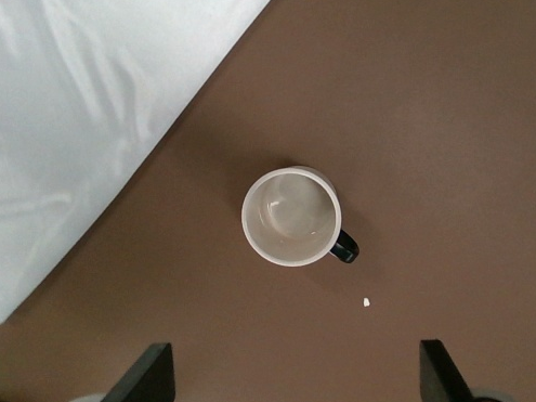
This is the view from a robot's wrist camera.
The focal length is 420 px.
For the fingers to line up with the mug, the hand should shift 2.3 cm left.
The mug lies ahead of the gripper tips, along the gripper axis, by 32.1 cm.
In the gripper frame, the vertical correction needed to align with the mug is 0.3 cm up.
